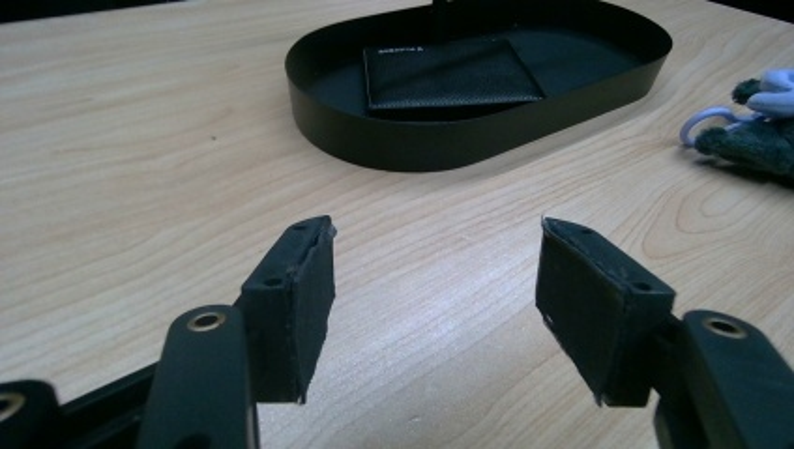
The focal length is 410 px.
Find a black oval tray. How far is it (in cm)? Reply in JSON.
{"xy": [422, 148], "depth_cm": 21.4}
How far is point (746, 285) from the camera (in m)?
0.176
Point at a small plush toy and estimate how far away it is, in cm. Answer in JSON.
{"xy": [761, 131], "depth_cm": 21.7}
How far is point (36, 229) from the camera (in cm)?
18.5
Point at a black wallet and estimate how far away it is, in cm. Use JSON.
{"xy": [450, 73], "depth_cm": 26.4}
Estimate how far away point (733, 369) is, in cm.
5.4
